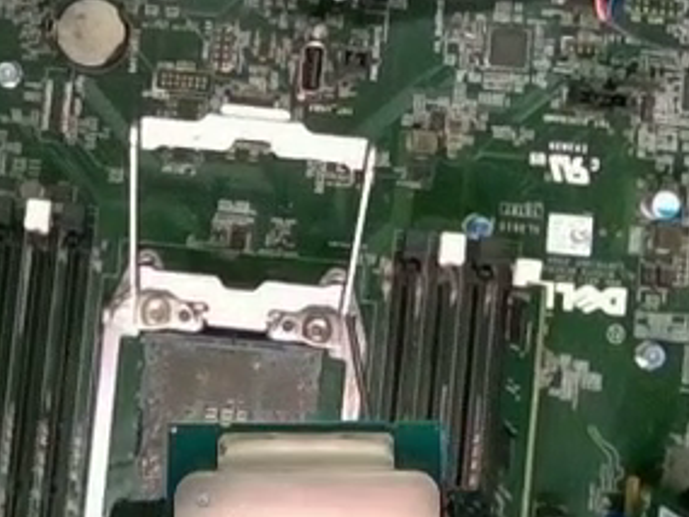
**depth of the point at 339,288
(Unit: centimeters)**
28.0cm.

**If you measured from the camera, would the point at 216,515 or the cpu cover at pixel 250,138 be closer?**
The nearer one is the point at 216,515.

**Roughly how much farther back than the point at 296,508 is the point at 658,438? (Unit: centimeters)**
I'd say 13.8cm.

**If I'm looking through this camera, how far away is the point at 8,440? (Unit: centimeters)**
Estimated at 27.3cm.

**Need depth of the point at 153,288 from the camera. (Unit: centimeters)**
That's 27.2cm.

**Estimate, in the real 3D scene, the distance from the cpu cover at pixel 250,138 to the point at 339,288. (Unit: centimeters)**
Straight line: 5.0cm.

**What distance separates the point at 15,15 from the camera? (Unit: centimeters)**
I'd say 27.1cm.

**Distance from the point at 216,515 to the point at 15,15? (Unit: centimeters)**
About 17.9cm apart.

